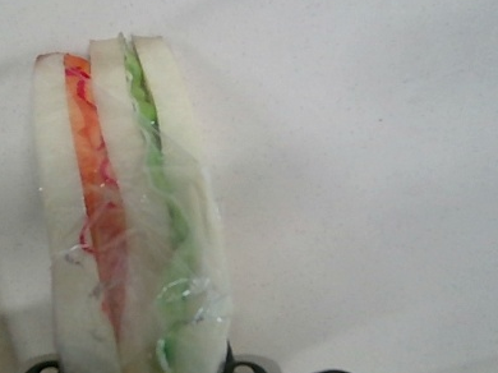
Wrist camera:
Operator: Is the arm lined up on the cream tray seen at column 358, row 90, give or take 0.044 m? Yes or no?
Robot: no
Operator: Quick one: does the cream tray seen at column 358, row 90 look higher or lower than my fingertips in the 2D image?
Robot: The cream tray seen at column 358, row 90 is higher in the 2D image.
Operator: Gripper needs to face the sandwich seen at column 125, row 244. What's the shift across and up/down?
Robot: I'd say 0.005 m left and 0.041 m up.
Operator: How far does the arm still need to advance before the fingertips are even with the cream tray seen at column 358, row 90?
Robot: I'd say 0.041 m.
